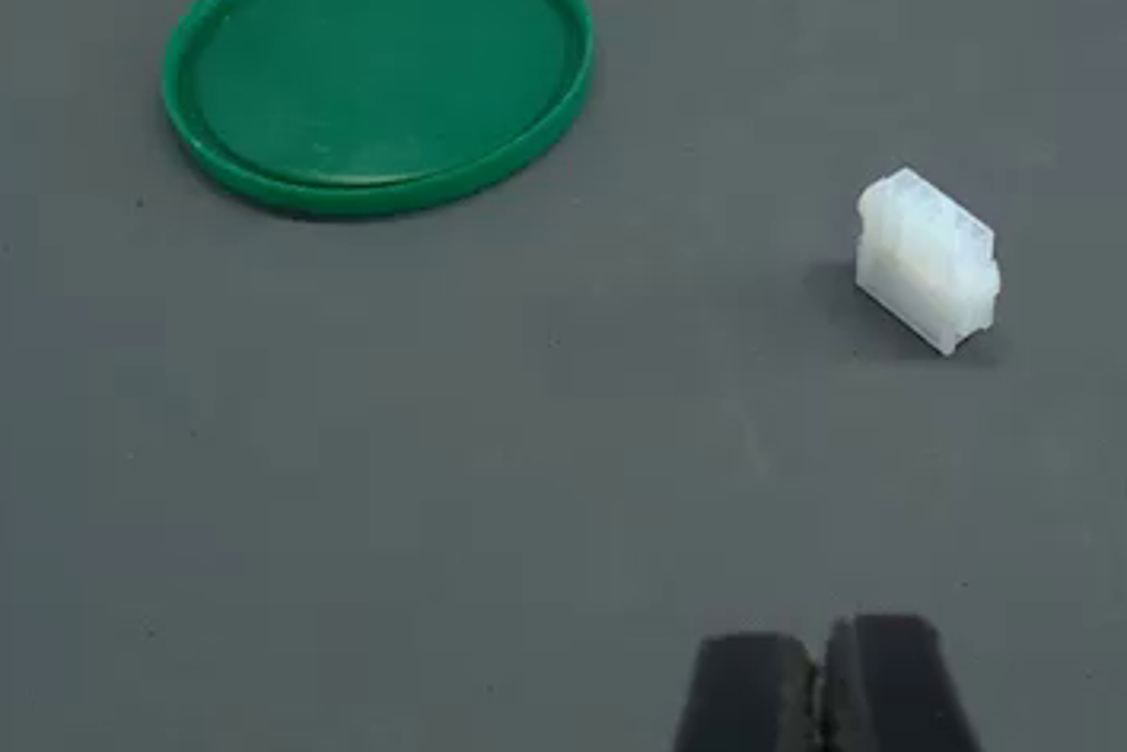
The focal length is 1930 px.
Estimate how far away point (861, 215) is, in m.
0.354
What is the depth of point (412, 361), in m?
0.352
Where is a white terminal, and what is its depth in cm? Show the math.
Position in the image: (924, 262)
Endpoints: (856, 204), (996, 315)
Apparent span = √((996 − 856)² + (315 − 204)²) = 179 px
Real span ≈ 3.3 cm
Distance from the camera = focal length × real span ÷ apparent span = 1930 × 3.3 ÷ 179 = 35.6 cm
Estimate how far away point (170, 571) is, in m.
0.321
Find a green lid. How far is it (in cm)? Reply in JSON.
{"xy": [377, 68], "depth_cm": 40.3}
